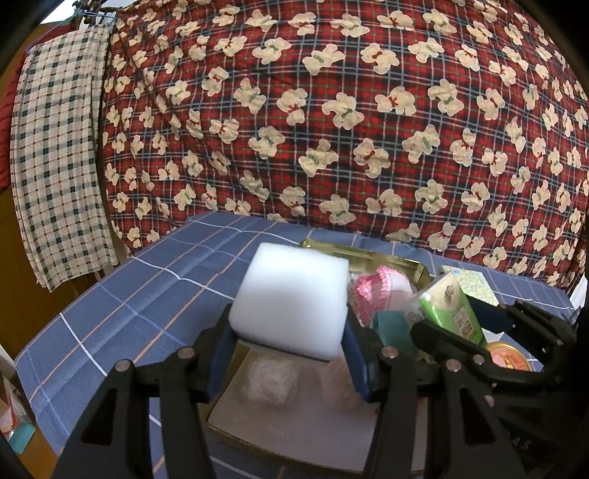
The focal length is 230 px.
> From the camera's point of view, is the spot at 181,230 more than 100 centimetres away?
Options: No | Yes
No
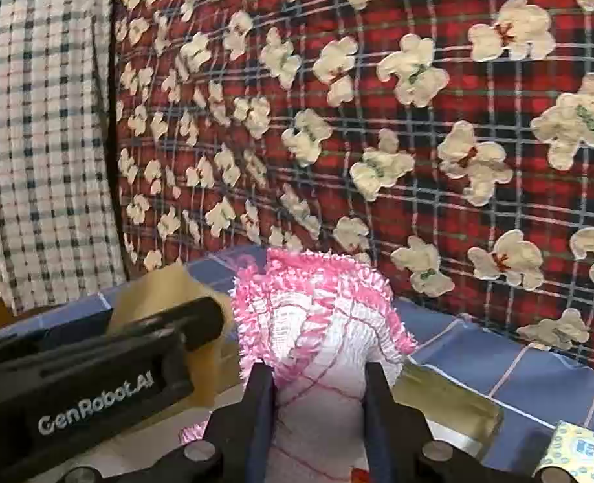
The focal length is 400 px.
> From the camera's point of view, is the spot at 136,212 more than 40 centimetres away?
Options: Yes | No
Yes
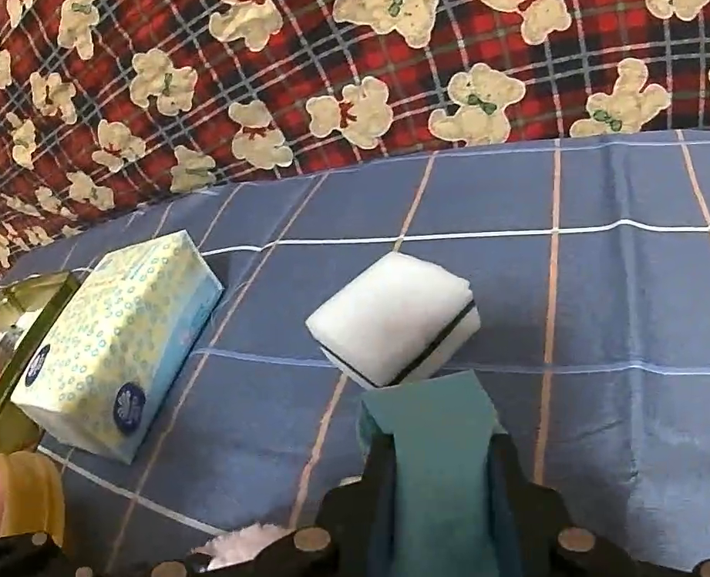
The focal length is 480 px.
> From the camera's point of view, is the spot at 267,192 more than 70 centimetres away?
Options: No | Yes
No
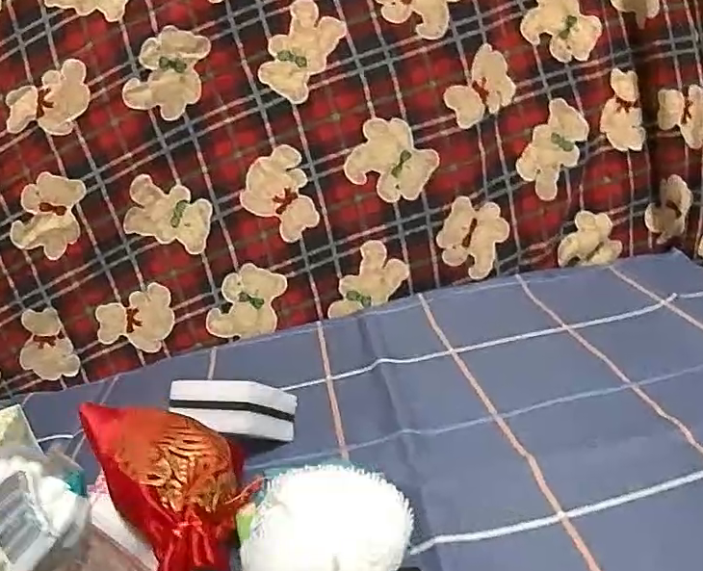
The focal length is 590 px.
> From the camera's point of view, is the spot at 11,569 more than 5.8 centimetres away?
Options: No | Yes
Yes
